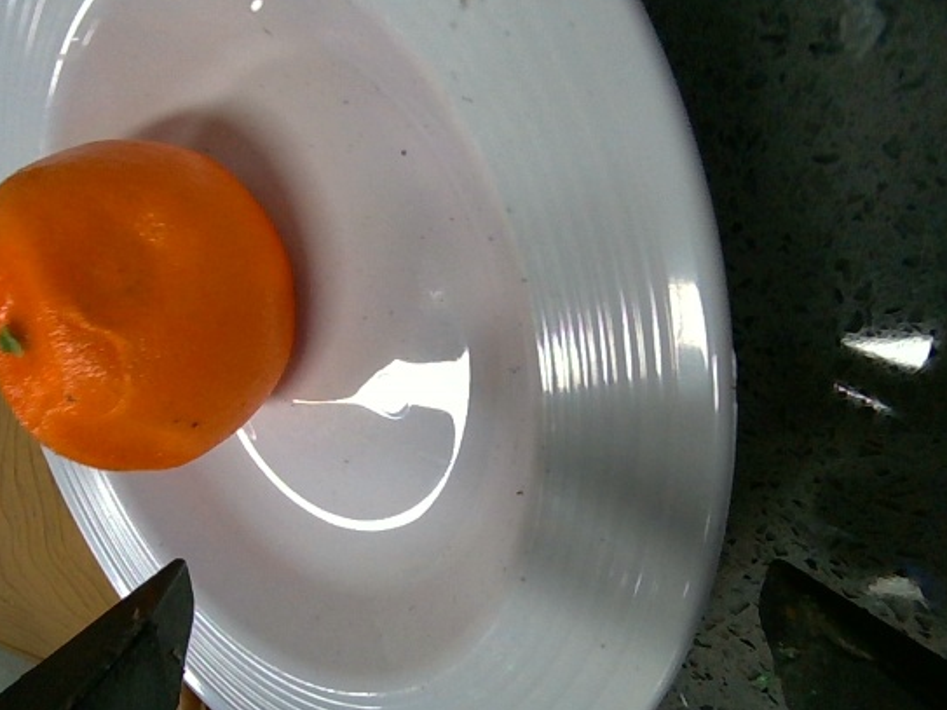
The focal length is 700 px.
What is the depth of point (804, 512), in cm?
11.2
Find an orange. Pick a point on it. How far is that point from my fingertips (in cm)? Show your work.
Where the fingertips would meet: pixel (459, 577), depth ≈ 10.0 cm
Orange: pixel (126, 306), depth ≈ 13.4 cm
Ahead = object depth - fingertip depth = 13.4 - 10.0 = 3.4 cm
Right of the fingertips ≈ -6.2 cm
Down from the fingertips ≈ -4.5 cm
Total distance = sqrt(ahead^2 + right^2 + down^2) = sqrt(3.4^2 + (-6.2)^2 + (-4.5)^2) = 8.4 cm
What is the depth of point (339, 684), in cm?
16.9
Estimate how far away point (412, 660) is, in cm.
15.2
